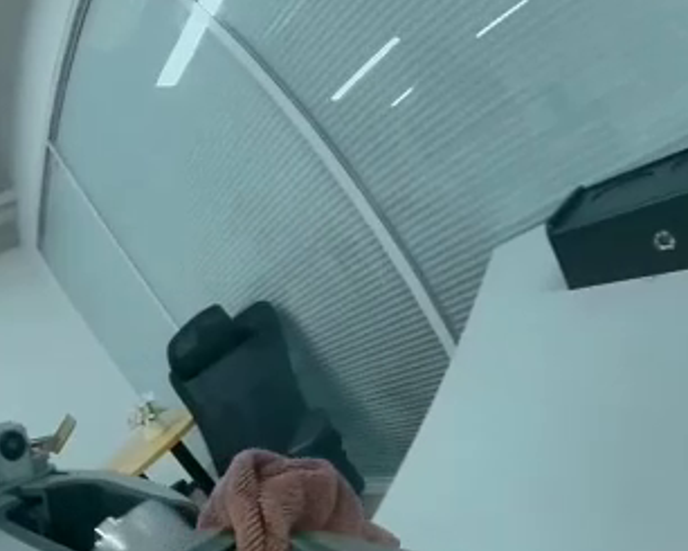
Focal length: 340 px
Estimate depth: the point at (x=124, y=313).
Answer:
1696 millimetres
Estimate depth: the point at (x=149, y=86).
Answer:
1060 millimetres
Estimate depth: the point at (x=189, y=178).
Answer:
1140 millimetres
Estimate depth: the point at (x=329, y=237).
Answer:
1000 millimetres
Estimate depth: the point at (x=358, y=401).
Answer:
1176 millimetres
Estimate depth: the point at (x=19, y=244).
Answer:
2062 millimetres
